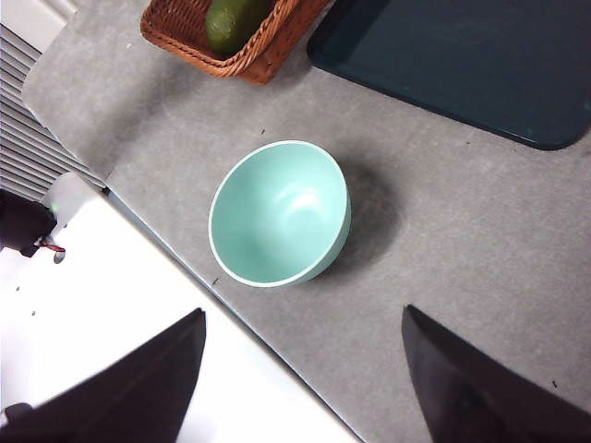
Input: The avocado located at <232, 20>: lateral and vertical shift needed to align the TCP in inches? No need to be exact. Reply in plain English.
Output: The sideways and vertical offset from the gripper's axis to the avocado located at <232, 20> is 3 in to the left and 4 in up.
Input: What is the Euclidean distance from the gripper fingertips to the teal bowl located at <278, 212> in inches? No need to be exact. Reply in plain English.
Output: The gap from the gripper tips to the teal bowl located at <278, 212> is around 10 in.
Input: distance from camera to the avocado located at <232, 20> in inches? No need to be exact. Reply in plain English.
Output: From where the picture was taken, the avocado located at <232, 20> is about 17 in away.
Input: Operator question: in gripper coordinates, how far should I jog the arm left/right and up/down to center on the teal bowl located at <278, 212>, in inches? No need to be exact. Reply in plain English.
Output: To line the gripper up with the teal bowl located at <278, 212> in its own frame, it should move 1 in to the left and 2 in down.
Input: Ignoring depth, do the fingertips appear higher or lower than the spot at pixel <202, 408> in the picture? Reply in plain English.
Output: The fingertips are higher in the picture.
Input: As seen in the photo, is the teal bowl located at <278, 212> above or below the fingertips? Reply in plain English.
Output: The teal bowl located at <278, 212> appears above the fingertips in the photo.
